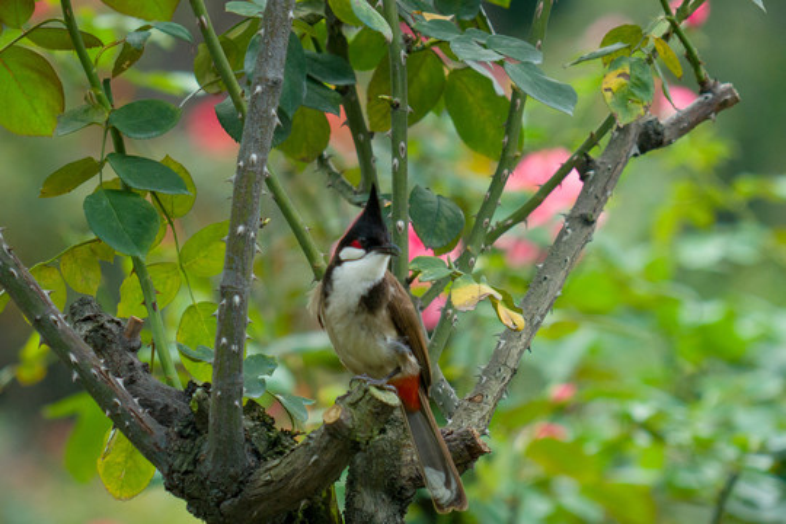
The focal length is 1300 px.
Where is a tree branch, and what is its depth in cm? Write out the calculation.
Location: (575, 242)
Edges: (453, 425), (715, 85)
Apparent span = sqrt((715 - 453)**2 + (425 - 85)**2) = 429 px
Real span ~ 25.6 cm
Distance = focal length * real span / apparent span = 1300 * 25.6 / 429 = 77.6 cm
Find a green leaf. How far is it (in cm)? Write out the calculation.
Location: (476, 111)
Edges: (459, 70), (497, 157)
Apparent span = sqrt((497 - 459)**2 + (157 - 70)**2) = 95 px
Real span ~ 5.7 cm
Distance = focal length * real span / apparent span = 1300 * 5.7 / 95 = 78.0 cm
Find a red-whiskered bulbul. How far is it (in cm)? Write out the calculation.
Location: (384, 341)
Edges: (347, 230), (451, 510)
Apparent span = sqrt((451 - 347)**2 + (510 - 230)**2) = 299 px
Real span ~ 18.2 cm
Distance = focal length * real span / apparent span = 1300 * 18.2 / 299 = 79.1 cm
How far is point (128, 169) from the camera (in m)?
0.684
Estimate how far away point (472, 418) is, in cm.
71.6
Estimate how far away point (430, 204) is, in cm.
74.2
